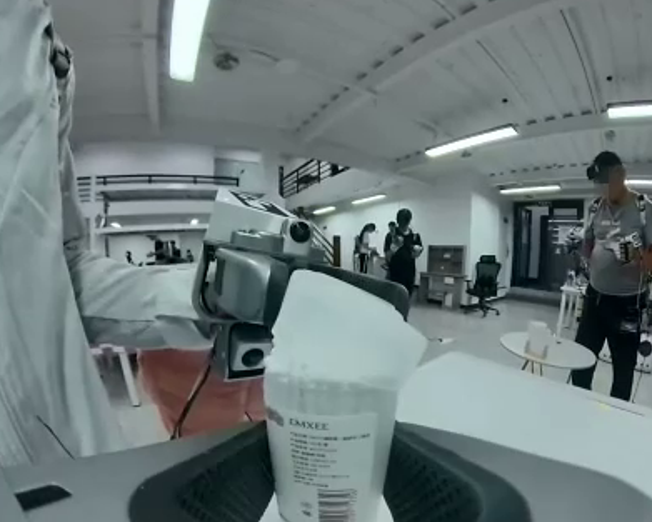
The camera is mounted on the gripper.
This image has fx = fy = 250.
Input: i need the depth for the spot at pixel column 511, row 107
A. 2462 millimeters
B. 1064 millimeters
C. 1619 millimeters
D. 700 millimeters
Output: A.
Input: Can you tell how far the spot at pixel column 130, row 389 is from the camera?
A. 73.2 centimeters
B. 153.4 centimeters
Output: B.
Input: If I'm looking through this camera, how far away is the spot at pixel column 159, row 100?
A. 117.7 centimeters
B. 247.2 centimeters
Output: B.
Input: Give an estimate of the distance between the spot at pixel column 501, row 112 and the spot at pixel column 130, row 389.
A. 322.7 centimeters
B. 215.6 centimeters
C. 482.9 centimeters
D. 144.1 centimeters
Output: C.
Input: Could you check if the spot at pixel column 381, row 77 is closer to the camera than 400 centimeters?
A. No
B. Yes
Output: B.
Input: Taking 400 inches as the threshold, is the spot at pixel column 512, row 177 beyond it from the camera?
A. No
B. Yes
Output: A.
